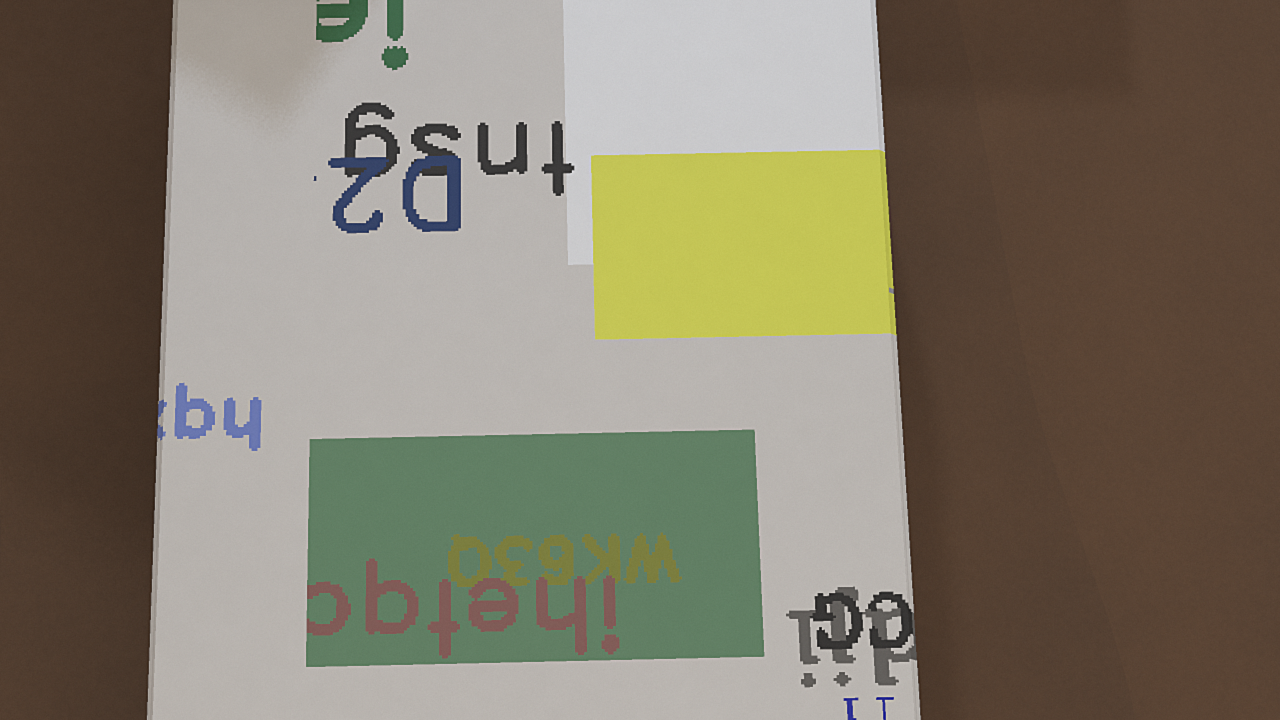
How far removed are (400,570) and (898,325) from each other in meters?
0.09

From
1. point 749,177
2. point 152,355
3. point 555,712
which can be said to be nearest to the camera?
point 555,712

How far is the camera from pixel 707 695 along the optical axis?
1.194ft

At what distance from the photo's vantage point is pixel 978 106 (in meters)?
0.44

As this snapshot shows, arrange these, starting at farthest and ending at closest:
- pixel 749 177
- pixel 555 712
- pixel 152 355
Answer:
pixel 152 355, pixel 749 177, pixel 555 712

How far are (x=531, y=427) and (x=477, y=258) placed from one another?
25 mm

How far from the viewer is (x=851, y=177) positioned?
1.280 feet

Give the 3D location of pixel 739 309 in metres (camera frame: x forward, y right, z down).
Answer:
(0.383, 0.013, -0.007)

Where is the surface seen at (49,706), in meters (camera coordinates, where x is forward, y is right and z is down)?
(0.403, -0.081, 0.048)

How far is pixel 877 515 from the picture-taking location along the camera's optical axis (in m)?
0.37

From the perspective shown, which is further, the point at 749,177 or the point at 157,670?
the point at 749,177

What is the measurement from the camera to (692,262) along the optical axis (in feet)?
1.26

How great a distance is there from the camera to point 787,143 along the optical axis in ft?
1.29

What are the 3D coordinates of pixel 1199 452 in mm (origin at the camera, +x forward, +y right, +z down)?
(418, 80, 13)

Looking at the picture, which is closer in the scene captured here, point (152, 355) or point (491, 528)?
point (491, 528)

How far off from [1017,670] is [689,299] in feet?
0.24

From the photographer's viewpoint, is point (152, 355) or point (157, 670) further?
point (152, 355)

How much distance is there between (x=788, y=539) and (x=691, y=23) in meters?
0.07

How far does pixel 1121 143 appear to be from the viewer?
43.6 centimetres

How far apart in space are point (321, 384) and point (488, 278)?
0.085 feet

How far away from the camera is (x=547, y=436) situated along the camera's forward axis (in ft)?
1.23

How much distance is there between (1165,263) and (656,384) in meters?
0.09

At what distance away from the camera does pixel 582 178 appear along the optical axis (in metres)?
0.39
